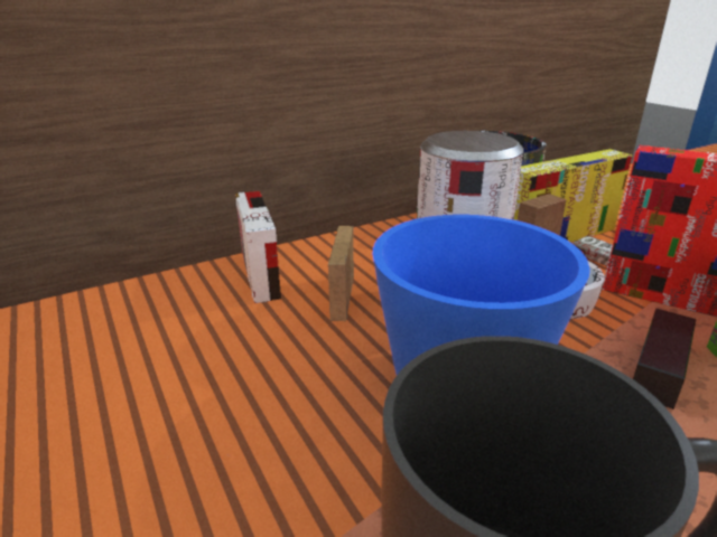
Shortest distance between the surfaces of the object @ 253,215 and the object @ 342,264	0.041m
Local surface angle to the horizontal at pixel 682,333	0°
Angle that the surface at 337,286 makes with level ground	90°
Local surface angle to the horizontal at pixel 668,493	90°
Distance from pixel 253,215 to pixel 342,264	0.089m
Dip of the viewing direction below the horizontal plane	28°
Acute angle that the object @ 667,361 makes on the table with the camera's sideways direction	56°
